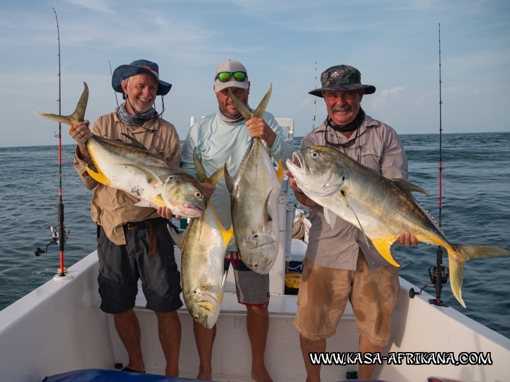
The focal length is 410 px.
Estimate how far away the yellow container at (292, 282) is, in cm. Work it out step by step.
Opposite edges: (284, 280), (300, 280)
True size ~ 15.7 cm
Size in the image = 300 - 284 = 16 px
Depth = focal length * true size / size in the image = 410 * 15.7 / 16 = 402.3 cm
